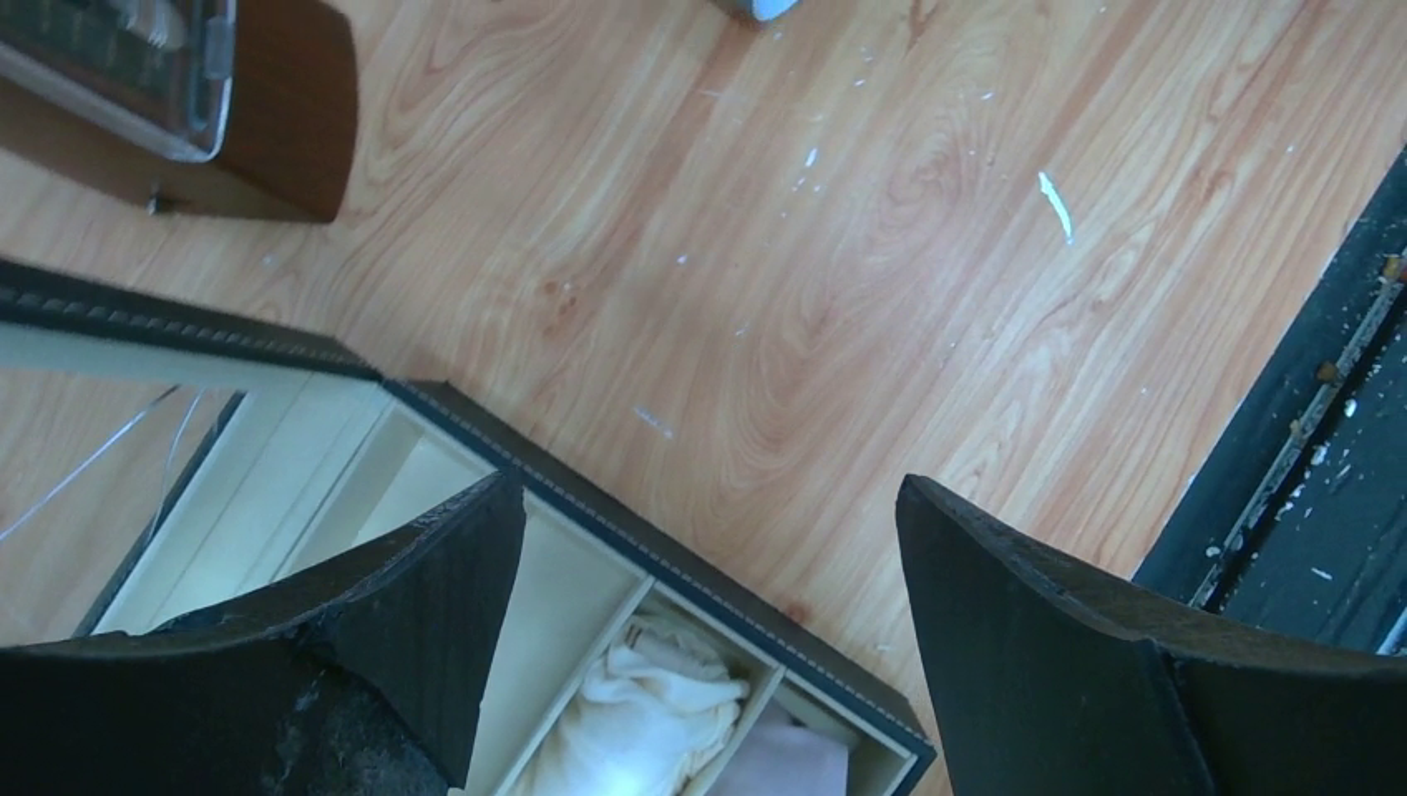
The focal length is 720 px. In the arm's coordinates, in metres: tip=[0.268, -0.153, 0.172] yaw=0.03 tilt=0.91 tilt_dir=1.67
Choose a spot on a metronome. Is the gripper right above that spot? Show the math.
Metronome: pixel (178, 100)
Going straight down, the gripper lands at: (739, 451)
Offset right in the picture ≈ -0.188 m
Offset up in the picture ≈ 0.119 m
Picture right, in the arm's axes = (cos(yaw), sin(yaw)) = (cos(0.03), sin(0.03)) = (1.000, 0.030)
Picture up, in the arm's axes = (-sin(yaw), cos(yaw)) = (-0.030, 1.000)
Move = offset right × picture right + offset up × picture up = -0.188 × (1.000, 0.030) + 0.119 × (-0.030, 1.000) = (-0.192, 0.113) m
Target = tip + move = (0.268, -0.153) + (-0.192, 0.113) = (0.076, -0.040) m
Length of the move = √((-0.192)² + 0.113²) = 0.223 m
Lined up (within 0.02 m)? 0.223 ≥ 0.02, so no
